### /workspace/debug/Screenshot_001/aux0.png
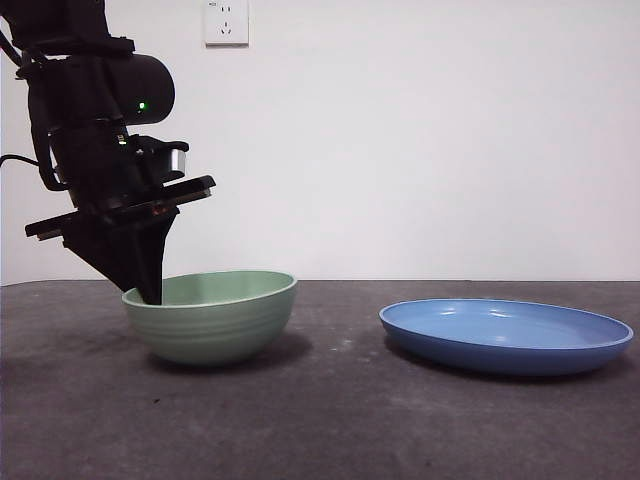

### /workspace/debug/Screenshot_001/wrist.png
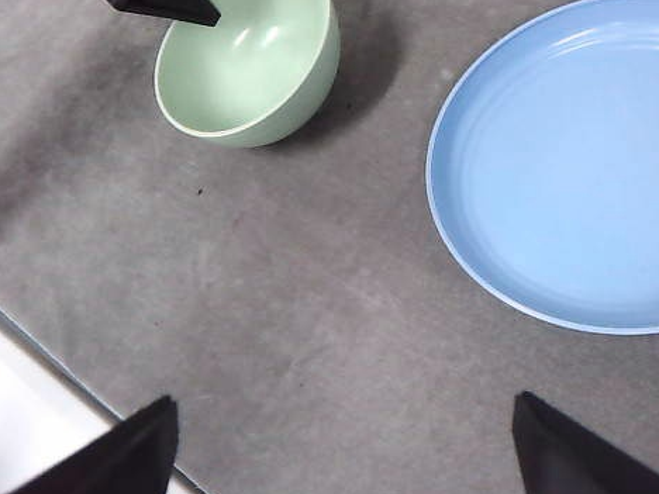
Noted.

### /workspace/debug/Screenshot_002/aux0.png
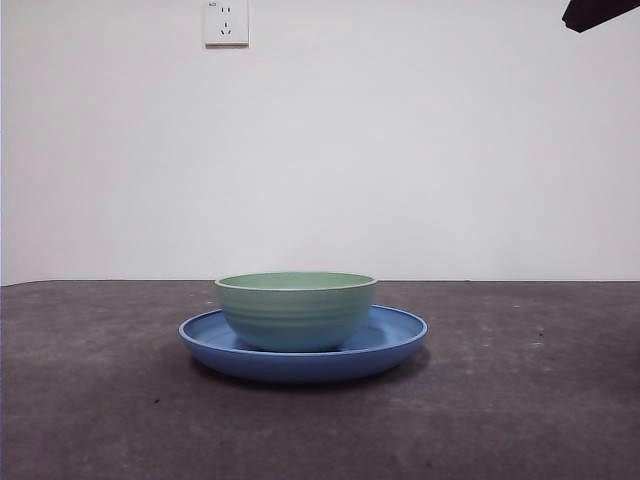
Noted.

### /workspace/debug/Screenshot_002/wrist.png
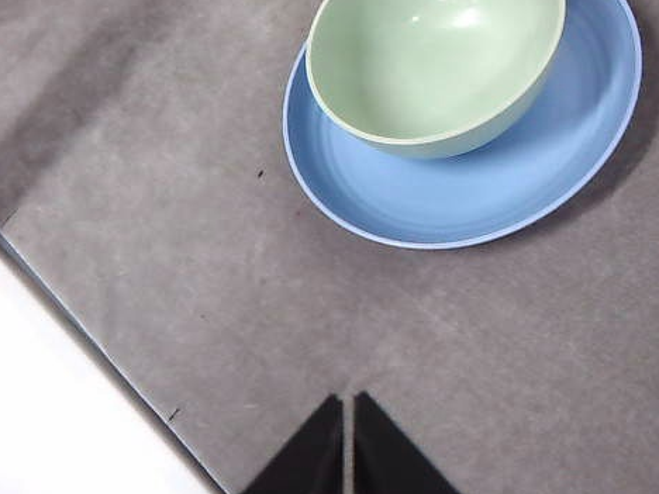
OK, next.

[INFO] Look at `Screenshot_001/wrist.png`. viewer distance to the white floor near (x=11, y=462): 42.4 cm
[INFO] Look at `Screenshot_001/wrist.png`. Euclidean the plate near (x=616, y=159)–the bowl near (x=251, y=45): 26.6 cm
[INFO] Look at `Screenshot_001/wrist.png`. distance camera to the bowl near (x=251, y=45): 47.1 cm
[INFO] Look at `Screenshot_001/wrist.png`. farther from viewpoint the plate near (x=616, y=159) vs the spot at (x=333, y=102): the spot at (x=333, y=102)
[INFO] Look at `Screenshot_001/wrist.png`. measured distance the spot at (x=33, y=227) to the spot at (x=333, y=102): 25.8 cm
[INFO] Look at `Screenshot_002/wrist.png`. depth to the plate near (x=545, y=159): 33.7 cm
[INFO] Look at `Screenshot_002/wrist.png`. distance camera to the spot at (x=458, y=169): 35.9 cm
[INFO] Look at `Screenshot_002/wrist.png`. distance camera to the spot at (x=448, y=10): 38.6 cm
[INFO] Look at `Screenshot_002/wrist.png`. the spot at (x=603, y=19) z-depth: 34.2 cm
